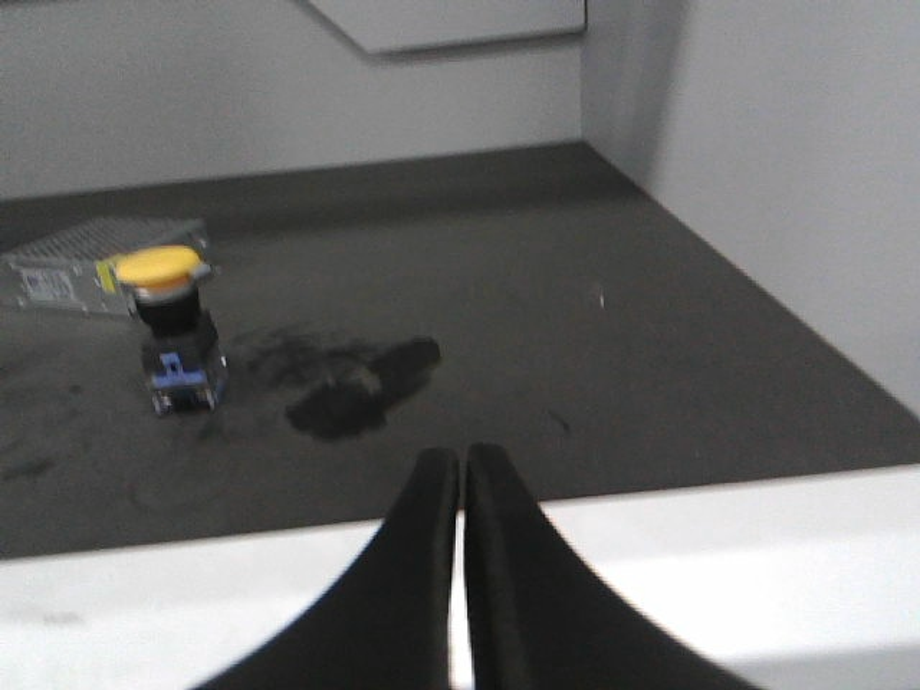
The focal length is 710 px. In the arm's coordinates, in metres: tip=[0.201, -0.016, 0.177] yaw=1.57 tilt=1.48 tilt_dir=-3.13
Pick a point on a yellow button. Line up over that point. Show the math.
Yellow button: pixel (154, 269)
Spot straight below the gripper: below the image
Gap right in the image ≈ -0.144 m
Gap up in the image ≈ 0.226 m
Image right, in the arm's axes = (cos(yaw), sin(yaw)) = (cos(1.57), sin(1.57)) = (0.001, 1.000)
Image up, in the arm's axes = (-sin(yaw), cos(yaw)) = (-1.000, 0.001)
Move = gap right * image right + gap up * image up = -0.144 * (0.001, 1.000) + 0.226 * (-1.000, 0.001) = (-0.226, -0.144) m
Goal = tip + move = (0.201, -0.016) + (-0.226, -0.144) = (-0.025, -0.160) m
Length of the move = sqrt((-0.226)^2 + (-0.144)^2) = 0.268 m
Already lined up (within 0.02 m)? 0.268 >= 0.02, so no
